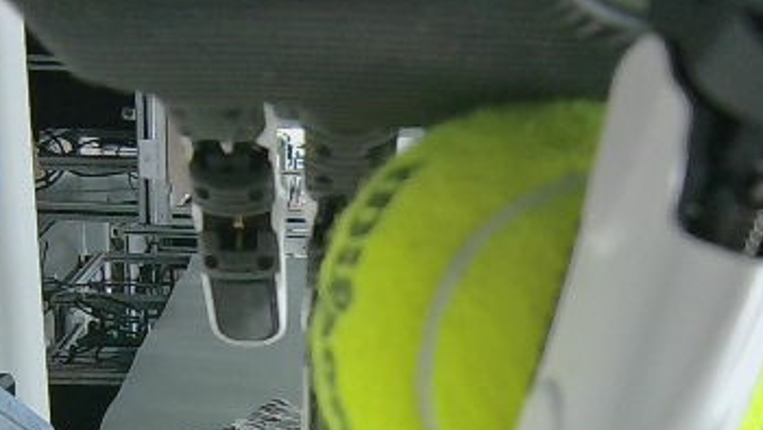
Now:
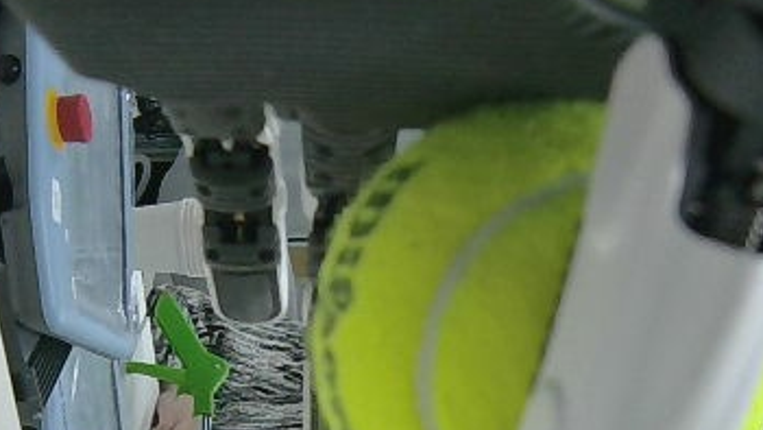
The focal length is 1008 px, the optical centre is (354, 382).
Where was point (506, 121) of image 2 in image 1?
moved
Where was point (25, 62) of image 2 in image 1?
out of view
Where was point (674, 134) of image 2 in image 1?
on the gripper
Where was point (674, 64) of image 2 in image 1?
on the gripper
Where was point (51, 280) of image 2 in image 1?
out of view
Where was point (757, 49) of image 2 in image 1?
on the gripper
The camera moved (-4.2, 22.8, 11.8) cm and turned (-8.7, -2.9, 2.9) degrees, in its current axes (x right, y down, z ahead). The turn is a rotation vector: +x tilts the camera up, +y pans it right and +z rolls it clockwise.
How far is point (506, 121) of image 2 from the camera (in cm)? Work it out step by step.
Match in image 1: it moved, so can't triangulate
Depth ~ 10.0 cm
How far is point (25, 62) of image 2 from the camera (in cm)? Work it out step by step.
Match in image 1: out of view, so can't triangulate
Depth ~ 58.5 cm
